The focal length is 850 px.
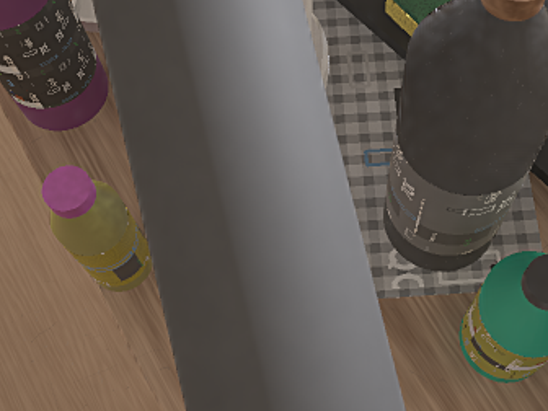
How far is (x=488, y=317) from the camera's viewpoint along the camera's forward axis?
1.695 feet

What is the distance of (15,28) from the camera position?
0.57 m

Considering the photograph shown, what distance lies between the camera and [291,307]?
0.29 m

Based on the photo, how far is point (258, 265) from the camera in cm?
29.0

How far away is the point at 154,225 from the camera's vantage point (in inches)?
12.18

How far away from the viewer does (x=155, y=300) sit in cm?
64.7
